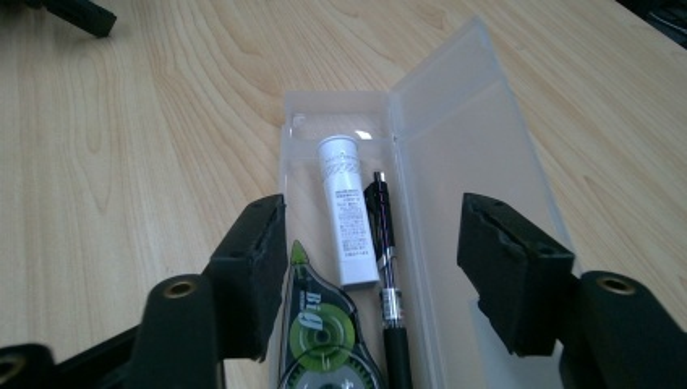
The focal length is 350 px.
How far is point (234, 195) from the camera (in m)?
0.221
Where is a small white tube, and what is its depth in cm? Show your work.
Position in the image: (339, 162)
Opposite edges: (331, 214), (365, 209)
Span in pixels = √((365 - 331)² + (214 - 209)²) = 34 px
Real span ≈ 1.9 cm
Distance from the camera = focal length · real span / span in pixels = 350 · 1.9 / 34 = 19.6 cm
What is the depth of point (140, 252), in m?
0.200
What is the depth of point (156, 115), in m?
0.250
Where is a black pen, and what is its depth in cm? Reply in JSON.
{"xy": [378, 205], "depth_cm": 21.0}
